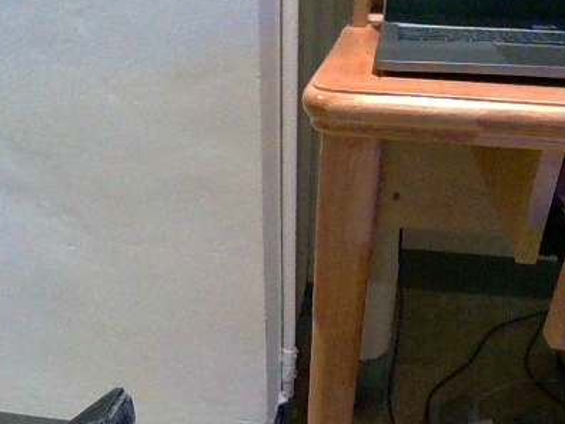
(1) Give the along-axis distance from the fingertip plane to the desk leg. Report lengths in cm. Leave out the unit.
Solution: 27.4
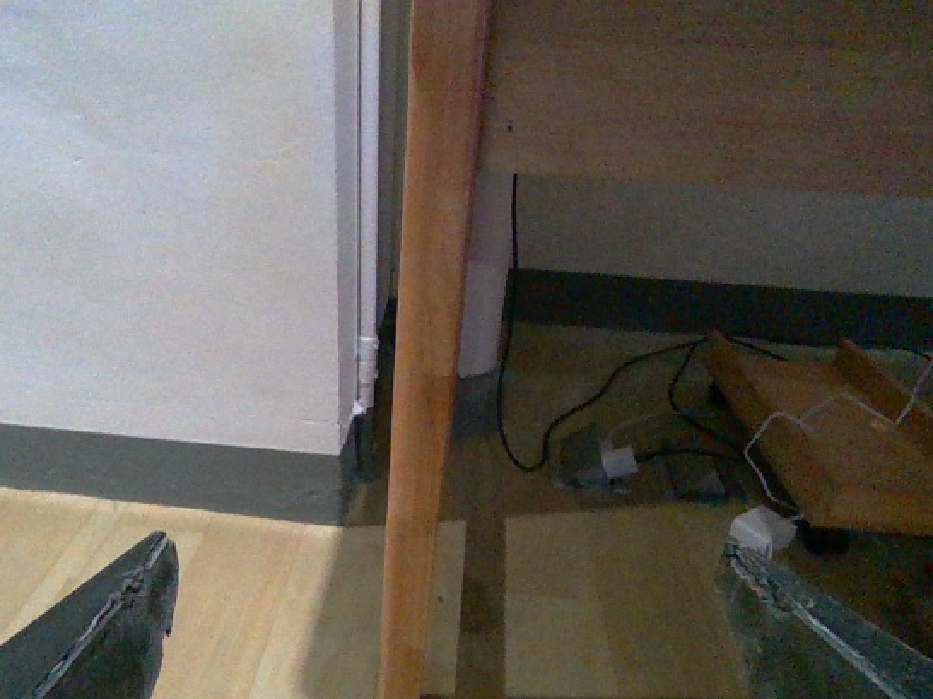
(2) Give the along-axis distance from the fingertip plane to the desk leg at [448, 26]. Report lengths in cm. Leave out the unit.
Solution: 29.7
